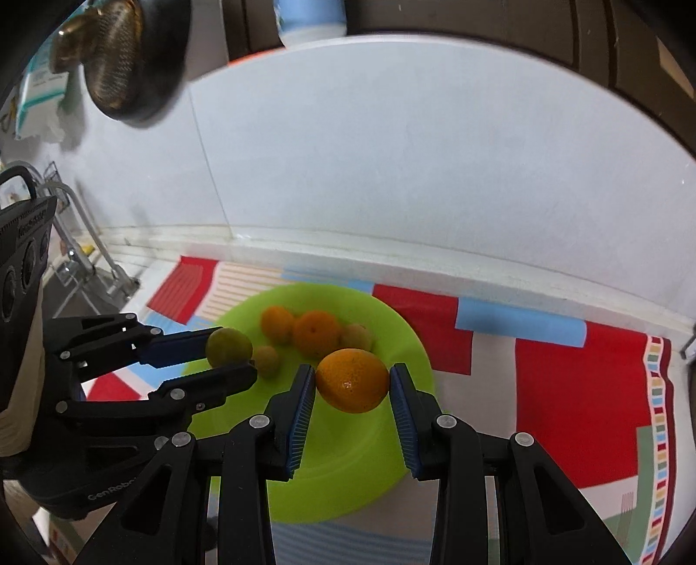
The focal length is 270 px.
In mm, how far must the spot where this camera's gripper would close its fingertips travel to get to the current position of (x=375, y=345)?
100

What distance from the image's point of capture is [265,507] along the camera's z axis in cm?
4.7

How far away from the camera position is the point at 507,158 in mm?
156

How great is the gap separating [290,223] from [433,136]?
6.62 inches

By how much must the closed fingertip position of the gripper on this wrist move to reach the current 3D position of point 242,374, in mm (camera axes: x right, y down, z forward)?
(-59, 3, 0)

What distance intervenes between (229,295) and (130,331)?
176 millimetres

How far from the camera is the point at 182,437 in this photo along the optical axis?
6.2 cm

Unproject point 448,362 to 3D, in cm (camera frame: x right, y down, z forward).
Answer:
(8.5, 5.6, 22.3)

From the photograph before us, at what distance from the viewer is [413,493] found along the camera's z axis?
151mm

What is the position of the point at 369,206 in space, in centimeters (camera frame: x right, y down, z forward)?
(1.6, -8.3, 23.0)

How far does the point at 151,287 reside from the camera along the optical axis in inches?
13.04

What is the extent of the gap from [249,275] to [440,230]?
0.706 ft

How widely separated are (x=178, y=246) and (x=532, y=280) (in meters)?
0.457

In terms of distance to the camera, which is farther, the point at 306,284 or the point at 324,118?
the point at 306,284

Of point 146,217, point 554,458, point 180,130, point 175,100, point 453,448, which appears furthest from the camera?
point 146,217

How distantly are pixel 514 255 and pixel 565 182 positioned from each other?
8.8 centimetres

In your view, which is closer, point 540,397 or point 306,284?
point 540,397

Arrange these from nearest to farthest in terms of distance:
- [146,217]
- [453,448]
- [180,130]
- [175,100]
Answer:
[453,448], [175,100], [180,130], [146,217]

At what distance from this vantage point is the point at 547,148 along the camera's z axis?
0.447ft

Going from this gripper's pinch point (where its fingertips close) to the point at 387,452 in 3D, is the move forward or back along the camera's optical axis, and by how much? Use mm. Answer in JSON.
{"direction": "forward", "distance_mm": 33}

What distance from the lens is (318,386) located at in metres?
0.115

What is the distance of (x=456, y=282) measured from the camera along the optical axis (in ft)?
0.792

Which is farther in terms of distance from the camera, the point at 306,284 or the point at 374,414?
the point at 306,284

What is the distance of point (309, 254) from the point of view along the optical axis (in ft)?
0.905

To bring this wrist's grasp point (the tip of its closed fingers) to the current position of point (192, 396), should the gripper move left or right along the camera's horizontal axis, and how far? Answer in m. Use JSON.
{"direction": "left", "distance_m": 0.074}

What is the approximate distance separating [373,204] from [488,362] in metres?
0.176

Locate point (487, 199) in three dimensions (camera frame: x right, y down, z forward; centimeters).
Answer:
(11.0, -8.1, 18.8)
